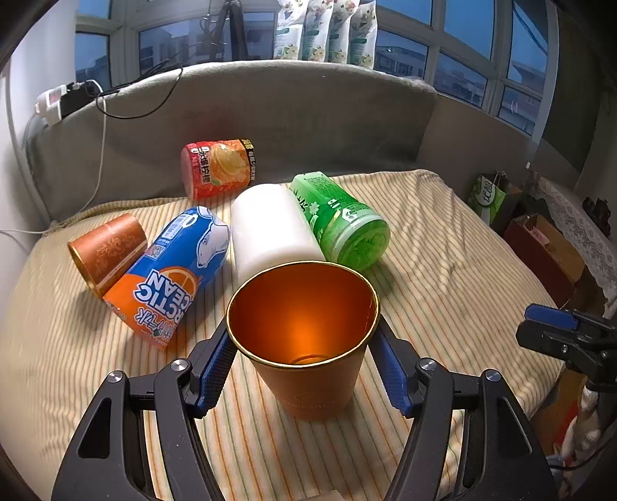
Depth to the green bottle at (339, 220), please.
20.3 cm
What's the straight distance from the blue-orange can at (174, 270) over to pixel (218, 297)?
5.8 cm
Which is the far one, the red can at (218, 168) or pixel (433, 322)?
the red can at (218, 168)
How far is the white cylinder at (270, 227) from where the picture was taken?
17.3 cm
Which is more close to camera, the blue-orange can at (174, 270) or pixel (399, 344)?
pixel (399, 344)
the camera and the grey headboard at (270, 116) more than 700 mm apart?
nope
